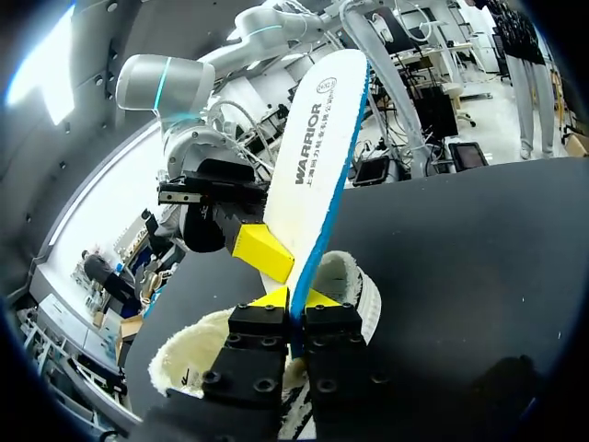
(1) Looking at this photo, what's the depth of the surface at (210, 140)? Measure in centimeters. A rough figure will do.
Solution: 23
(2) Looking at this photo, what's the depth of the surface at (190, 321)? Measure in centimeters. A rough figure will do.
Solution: 29
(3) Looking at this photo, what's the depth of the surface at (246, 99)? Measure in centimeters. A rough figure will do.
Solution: 507
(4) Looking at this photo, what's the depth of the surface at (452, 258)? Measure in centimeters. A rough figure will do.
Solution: 14
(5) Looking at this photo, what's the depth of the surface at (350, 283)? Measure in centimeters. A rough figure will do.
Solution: 13
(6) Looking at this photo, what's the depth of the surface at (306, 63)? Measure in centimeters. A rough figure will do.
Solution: 492
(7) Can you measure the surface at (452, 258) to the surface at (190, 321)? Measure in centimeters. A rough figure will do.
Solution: 41
